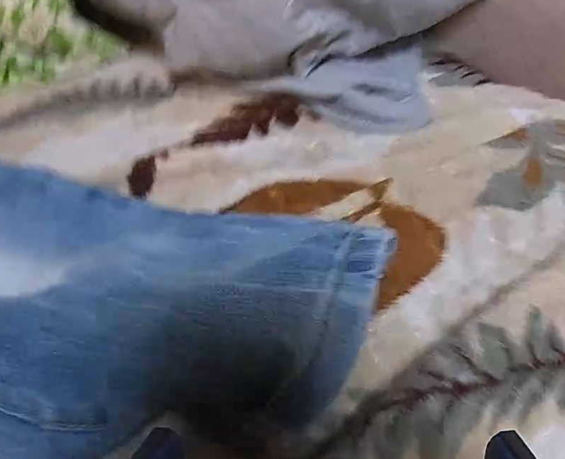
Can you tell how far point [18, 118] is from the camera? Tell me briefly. Close to 12.9 inches.
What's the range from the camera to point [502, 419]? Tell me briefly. About 6.2 inches.
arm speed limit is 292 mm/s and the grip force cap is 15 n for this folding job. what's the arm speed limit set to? the arm speed limit is 292 mm/s.
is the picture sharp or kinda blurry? it's kinda blurry, with soft edges across much of the shot.
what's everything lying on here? a soft beige blanket with a leafy print
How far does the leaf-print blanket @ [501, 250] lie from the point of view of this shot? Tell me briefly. I'd estimate 8.5 inches.
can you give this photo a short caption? blue denim and grey clothing on a printed blanket
